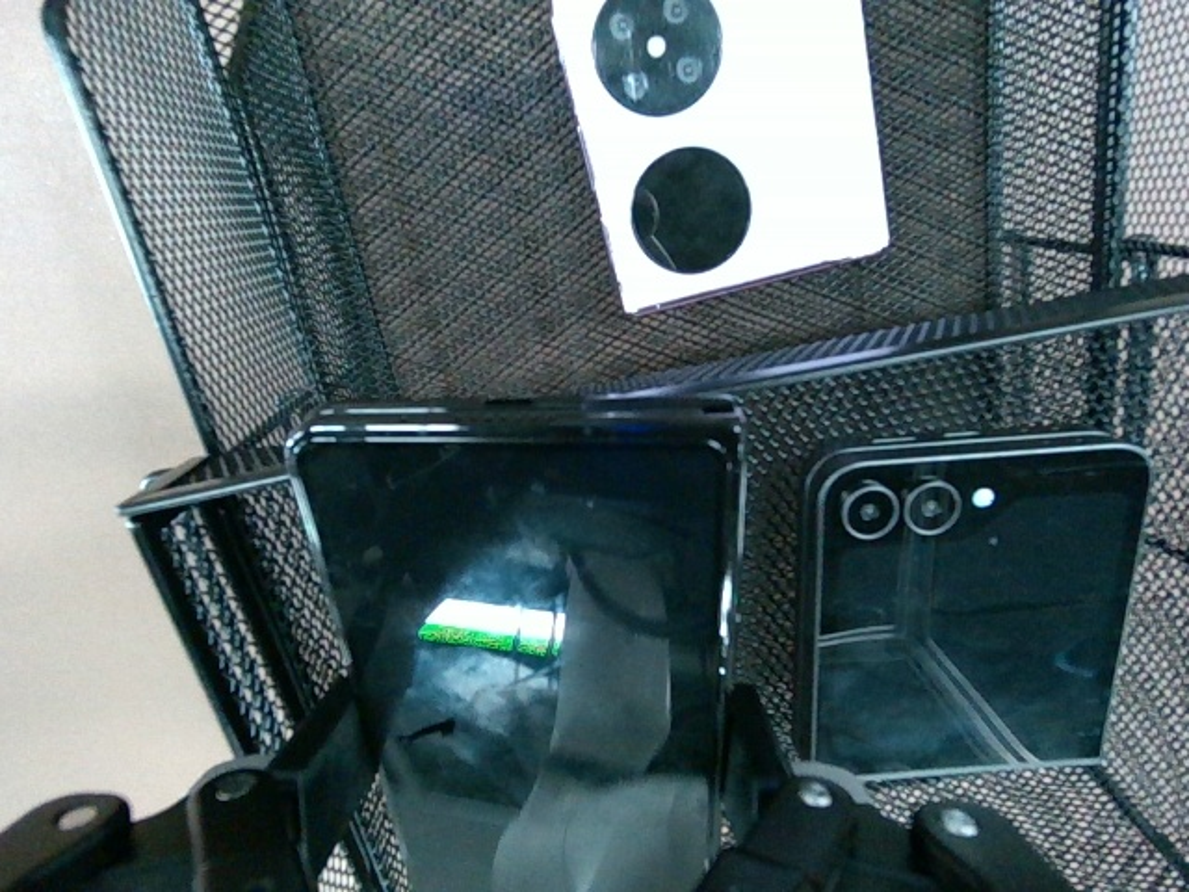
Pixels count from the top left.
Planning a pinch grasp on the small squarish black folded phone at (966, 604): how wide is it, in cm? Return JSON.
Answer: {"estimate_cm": 7.5}
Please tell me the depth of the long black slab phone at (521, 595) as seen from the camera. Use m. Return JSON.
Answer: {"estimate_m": 0.111}
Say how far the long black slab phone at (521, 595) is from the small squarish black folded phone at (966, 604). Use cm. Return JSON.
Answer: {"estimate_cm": 10.9}
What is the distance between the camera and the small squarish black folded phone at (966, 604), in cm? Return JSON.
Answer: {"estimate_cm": 16.2}
